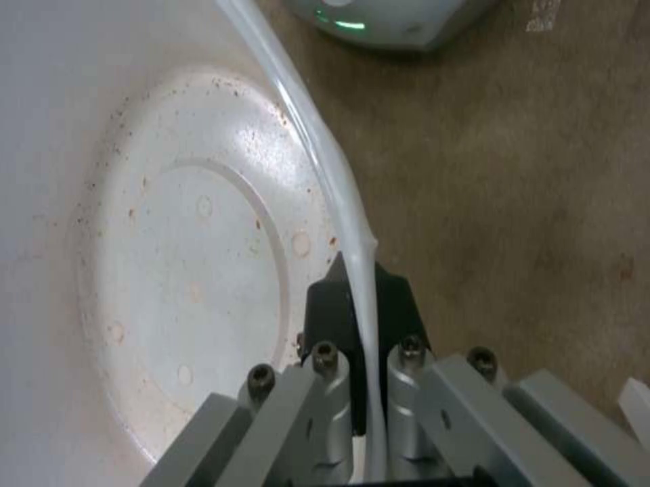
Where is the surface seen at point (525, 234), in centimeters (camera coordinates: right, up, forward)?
(40.5, 1.7, 66.5)

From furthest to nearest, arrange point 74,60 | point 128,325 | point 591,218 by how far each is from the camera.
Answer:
point 591,218 > point 128,325 > point 74,60

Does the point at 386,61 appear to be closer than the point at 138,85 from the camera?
No

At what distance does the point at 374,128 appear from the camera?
28.44 inches

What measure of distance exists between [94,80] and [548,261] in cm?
75.6

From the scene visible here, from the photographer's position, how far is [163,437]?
0.681ft

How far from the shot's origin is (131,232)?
205 millimetres

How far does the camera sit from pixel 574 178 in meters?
0.625

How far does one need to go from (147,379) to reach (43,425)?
0.183ft

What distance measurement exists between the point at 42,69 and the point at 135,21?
52mm

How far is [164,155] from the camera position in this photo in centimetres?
19.5

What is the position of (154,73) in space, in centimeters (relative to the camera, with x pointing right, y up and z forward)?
(-9.4, 7.2, 18.3)

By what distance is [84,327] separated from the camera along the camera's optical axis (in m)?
0.210

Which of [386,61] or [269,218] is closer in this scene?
[269,218]

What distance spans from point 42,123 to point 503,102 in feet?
2.285

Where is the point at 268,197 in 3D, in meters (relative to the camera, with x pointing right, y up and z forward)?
(-0.030, 0.020, 0.180)

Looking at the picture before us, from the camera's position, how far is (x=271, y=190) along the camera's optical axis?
0.179 metres

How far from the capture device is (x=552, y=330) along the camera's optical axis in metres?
0.682

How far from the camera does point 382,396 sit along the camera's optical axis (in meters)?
0.098

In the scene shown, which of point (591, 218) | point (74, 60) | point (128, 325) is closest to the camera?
point (74, 60)

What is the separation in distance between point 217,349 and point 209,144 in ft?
0.293

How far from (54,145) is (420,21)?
0.509 m

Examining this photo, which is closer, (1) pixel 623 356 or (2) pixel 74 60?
(2) pixel 74 60
